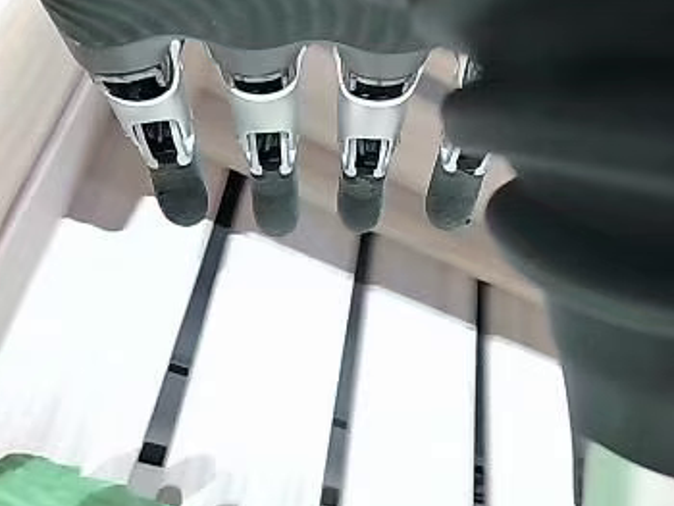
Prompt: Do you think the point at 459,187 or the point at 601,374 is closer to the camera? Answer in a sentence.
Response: The closer one is the point at 601,374.

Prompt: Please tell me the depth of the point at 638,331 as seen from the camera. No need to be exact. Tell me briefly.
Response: Approximately 6 cm.

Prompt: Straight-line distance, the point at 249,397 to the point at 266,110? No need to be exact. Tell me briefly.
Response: Around 14 cm, point to point.

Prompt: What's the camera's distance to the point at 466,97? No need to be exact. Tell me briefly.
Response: Close to 7 cm.

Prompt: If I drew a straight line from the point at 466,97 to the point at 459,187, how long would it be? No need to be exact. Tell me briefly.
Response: 10 cm

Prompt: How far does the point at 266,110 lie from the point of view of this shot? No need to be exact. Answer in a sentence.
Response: The point at 266,110 sits about 15 cm away.

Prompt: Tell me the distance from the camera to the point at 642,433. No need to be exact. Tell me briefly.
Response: Maybe 6 cm.

